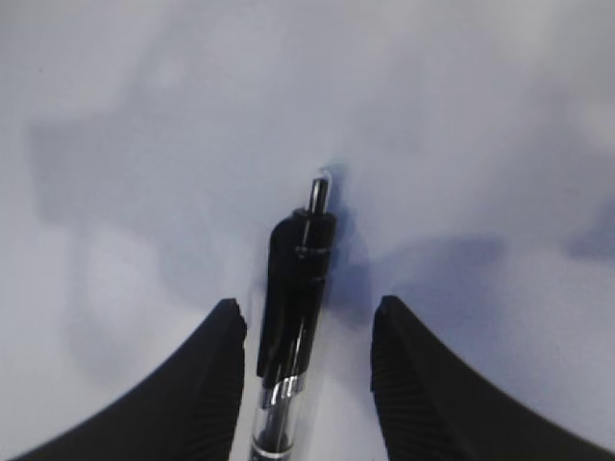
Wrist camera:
[request] So how far away from us is the spot at x=292, y=143 in this picture? Use a full sentence.
[reply] Relative to the camera, the spot at x=292, y=143 sits at a depth of 121 mm.
[request] What's the camera's distance to the spot at x=576, y=135? Use a full sentence.
[reply] In camera coordinates, the spot at x=576, y=135 has a depth of 113 mm.
[request] Camera-to-spot at x=207, y=216 range? Use a full sentence.
[reply] The picture puts the spot at x=207, y=216 at a depth of 128 mm.
